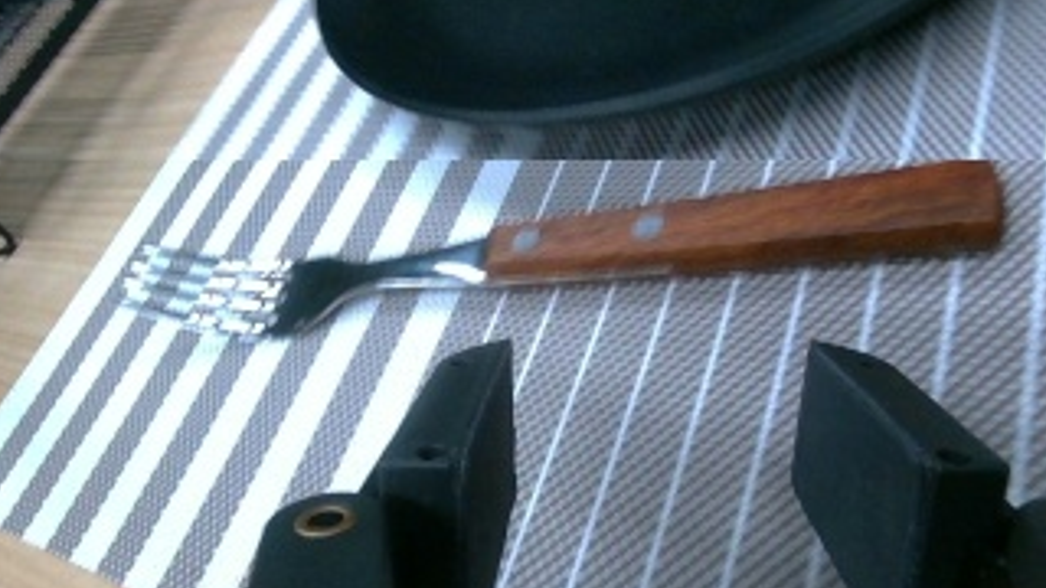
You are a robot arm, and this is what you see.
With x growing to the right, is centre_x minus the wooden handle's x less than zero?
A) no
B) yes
B
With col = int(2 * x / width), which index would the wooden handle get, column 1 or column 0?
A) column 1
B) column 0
A
